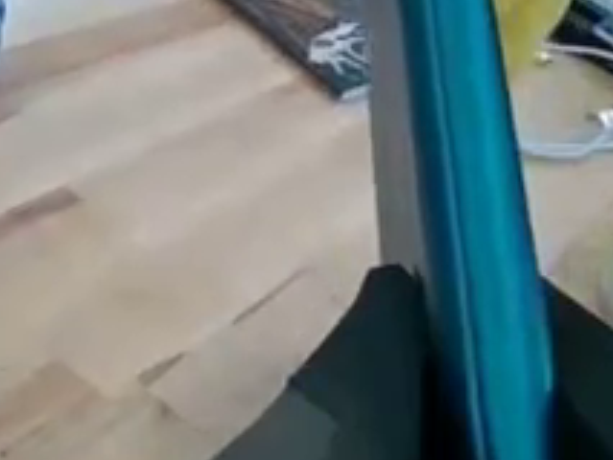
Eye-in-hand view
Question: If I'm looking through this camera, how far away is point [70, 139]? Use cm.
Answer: 43.0 cm.

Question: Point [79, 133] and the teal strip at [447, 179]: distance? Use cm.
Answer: 37.1 cm.

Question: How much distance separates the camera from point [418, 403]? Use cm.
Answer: 7.5 cm.

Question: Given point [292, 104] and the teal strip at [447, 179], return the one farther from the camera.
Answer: Point [292, 104].

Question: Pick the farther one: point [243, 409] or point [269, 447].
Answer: Point [243, 409].

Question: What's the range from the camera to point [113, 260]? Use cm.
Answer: 38.0 cm.

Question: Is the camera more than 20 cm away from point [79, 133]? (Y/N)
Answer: Y.

